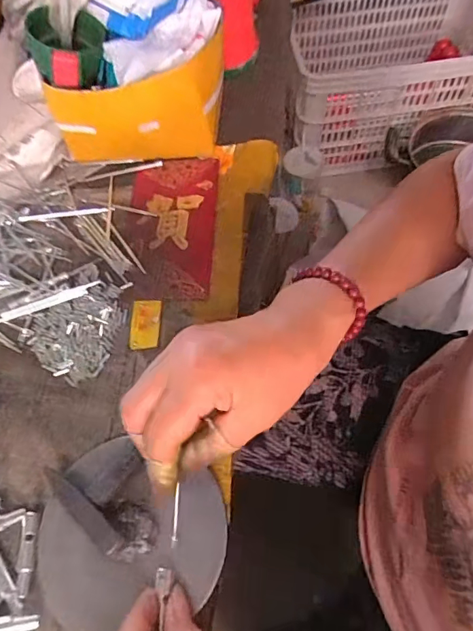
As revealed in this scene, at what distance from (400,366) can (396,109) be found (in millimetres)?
842

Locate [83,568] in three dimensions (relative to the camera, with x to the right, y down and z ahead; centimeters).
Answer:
(-10.2, 16.8, 30.8)

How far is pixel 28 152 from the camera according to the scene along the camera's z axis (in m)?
0.503

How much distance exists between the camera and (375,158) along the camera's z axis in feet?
3.980

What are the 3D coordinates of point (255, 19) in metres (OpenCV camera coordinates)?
(0.025, -0.378, 0.591)

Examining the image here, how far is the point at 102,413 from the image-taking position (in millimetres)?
361

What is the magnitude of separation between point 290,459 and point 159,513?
21.3 cm

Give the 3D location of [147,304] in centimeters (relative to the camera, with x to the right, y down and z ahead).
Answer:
(-7.8, -0.9, 40.6)

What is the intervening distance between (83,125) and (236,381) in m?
0.319

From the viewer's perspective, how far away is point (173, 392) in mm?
257

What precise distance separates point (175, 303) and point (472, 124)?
1.079 meters

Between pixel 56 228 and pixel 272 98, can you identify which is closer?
pixel 56 228

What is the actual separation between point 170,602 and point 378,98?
1102mm

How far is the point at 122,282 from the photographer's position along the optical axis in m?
0.421

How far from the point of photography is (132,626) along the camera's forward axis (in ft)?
0.831

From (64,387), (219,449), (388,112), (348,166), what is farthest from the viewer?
(348,166)

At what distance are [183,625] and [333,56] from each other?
4.767 feet

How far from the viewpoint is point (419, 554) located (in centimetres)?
35.7

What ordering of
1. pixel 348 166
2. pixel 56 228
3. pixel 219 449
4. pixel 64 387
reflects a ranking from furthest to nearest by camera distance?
pixel 348 166
pixel 56 228
pixel 64 387
pixel 219 449

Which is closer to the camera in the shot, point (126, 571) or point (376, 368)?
point (126, 571)

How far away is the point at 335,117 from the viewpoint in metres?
1.107

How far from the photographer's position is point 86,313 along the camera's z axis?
402mm

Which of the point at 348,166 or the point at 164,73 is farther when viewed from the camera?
the point at 348,166
